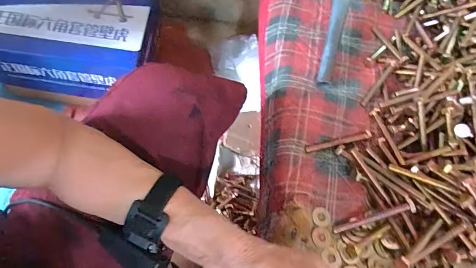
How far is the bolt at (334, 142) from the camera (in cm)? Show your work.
Opposite edges: (304, 150), (371, 133)
Real span ≈ 10.1 cm
Apparent span = sqrt((371 - 304)^2 + (150 - 133)^2) = 69 px
Focal length ≈ 310 px
Distance from the camera = focal length * real span / apparent span = 310 * 10.1 / 69 = 45.4 cm
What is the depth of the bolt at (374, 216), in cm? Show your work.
Opposite edges: (333, 228), (415, 205)
Real span ≈ 10.7 cm
Apparent span = sqrt((415 - 333)^2 + (228 - 205)^2) = 85 px
Distance from the camera = focal length * real span / apparent span = 310 * 10.7 / 85 = 39.0 cm
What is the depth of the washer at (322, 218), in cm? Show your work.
Opposite edges: (321, 207), (321, 226)
Real span ≈ 2.5 cm
Apparent span = 226 - 207 = 19 px
Distance from the camera = focal length * real span / apparent span = 310 * 2.5 / 19 = 40.8 cm
